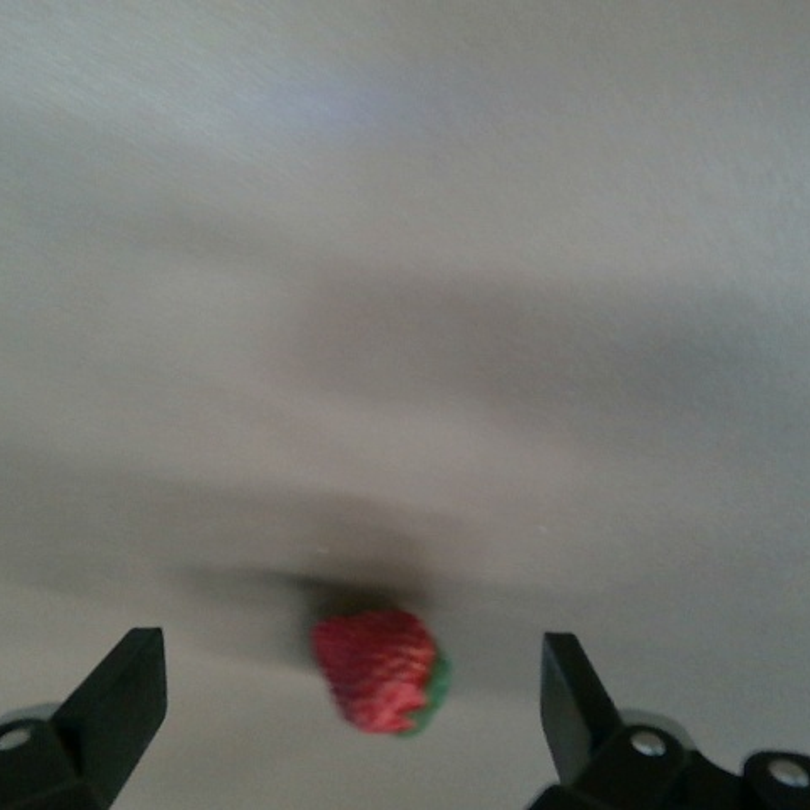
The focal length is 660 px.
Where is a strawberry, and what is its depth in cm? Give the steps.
Pixel: (385, 667)
Edges: (362, 613), (413, 732)
Size in pixels = sqrt((413 - 362)^2 + (732 - 613)^2) = 129 px
Actual size: about 3.3 cm
Depth = focal length * actual size / size in pixels = 660 * 3.3 / 129 = 16.9 cm
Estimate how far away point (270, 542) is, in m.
0.183
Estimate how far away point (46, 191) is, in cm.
15.4
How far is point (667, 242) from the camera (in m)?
0.156
